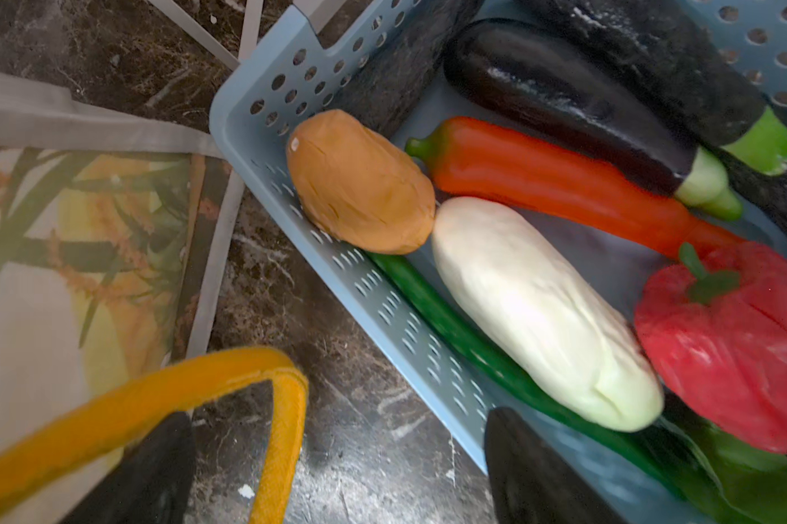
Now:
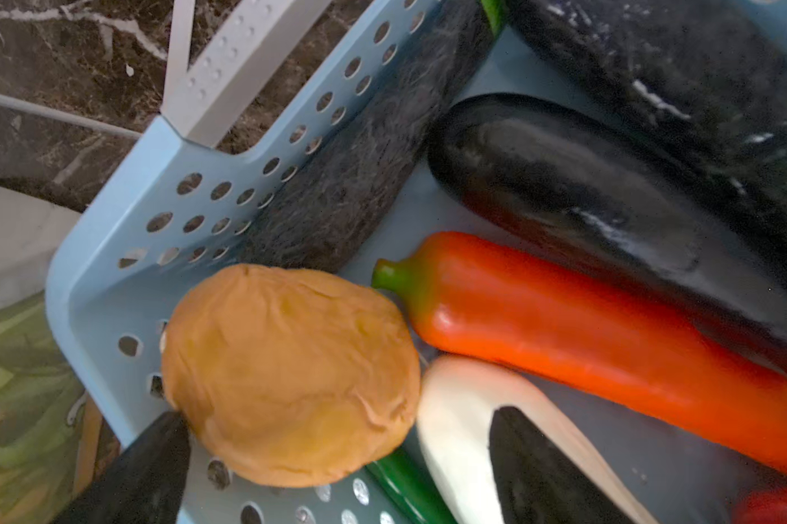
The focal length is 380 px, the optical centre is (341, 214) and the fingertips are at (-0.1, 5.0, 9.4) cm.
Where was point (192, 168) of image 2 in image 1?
[304, 44]
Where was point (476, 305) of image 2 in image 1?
[478, 156]
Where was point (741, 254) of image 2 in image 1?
[636, 107]
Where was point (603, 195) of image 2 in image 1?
[554, 74]
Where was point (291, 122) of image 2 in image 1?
[356, 32]
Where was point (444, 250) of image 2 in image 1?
[454, 126]
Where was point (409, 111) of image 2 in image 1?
[433, 31]
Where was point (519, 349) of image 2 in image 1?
[506, 184]
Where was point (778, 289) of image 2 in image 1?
[659, 131]
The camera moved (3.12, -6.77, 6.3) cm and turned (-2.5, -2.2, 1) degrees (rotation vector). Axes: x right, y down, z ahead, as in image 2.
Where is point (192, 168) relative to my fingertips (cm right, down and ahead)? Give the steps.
In image 1: (304, 44)
Lens distortion: small, but non-square pixels can throw off triangulation
Estimated depth: about 10.6 cm
Right of the camera = (x - centre x) * depth / focal length = (192 - 341) * 10.6 / 380 = -4.2 cm
Down from the camera = (y - centre y) * depth / focal length = (168 - 214) * 10.6 / 380 = -1.3 cm
Offset = (right, down, depth) - fingertips = (-4.2, -1.3, 10.6) - (-0.1, 5.0, 9.4) = (-4.1, -6.3, 1.2) cm
If I closed now, would that point be between the fingertips? no
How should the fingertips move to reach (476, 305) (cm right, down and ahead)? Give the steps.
In image 1: (478, 156)
Lens distortion: small
With the camera's turn undone = (478, 156) rotated by (2.5, 2.2, -1) degrees = (495, 135)
Parallax in y = 135 - 305 = -170 px
Pixels from centre = 135 - 214 = -79 px
Depth = (focal length * move down - pixels from centre * move ahead) / parallax = (380 * (-6.77) - (-79) * 6.3) / (-170) = (-2572.6 - (-497.7)) / (-170) = -2074.9 / (-170) = 12.2 cm
Right of the camera: about 4.4 cm
Down from the camera: about 2.7 cm
Offset = (right, down, depth) - fingertips = (4.4, 2.7, 12.2) - (-0.1, 5.0, 9.4) = (4.5, -2.3, 2.8) cm
If I closed now, would that point be between the fingertips? no
